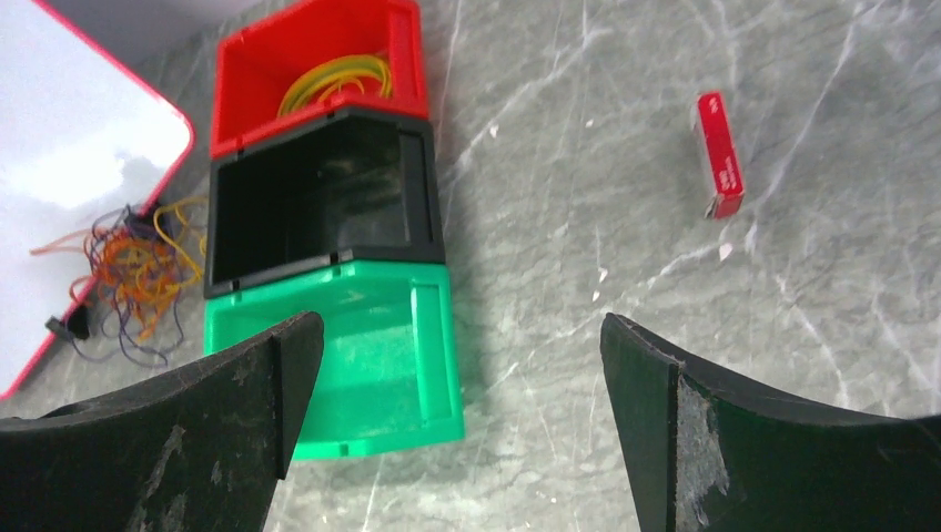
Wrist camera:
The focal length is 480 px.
Work out how far left or right the adjoining green bin at 386,407 is from the claw.
[a] right: 66 mm
[b] left: 66 mm
Answer: [b] left: 66 mm
If the end effector travels 150 mm straight along where it's pointed, does it stop short of the adjoining red bin at 322,30?
[a] No
[b] Yes
Answer: [b] Yes
How far must the arm move sideways so the gripper is aligned with the small red-and-white box at 710,119?
[a] right: 145 mm
[b] left: 145 mm
Answer: [a] right: 145 mm
From the jaws, how far left or right is the adjoining red bin at 322,30?
[a] right: 134 mm
[b] left: 134 mm
Answer: [b] left: 134 mm
How much more must the gripper move forward for its fingers to be level with the adjoining green bin at 386,407?
[a] 116 mm
[b] 73 mm
[c] 291 mm
[d] 183 mm
Answer: [b] 73 mm
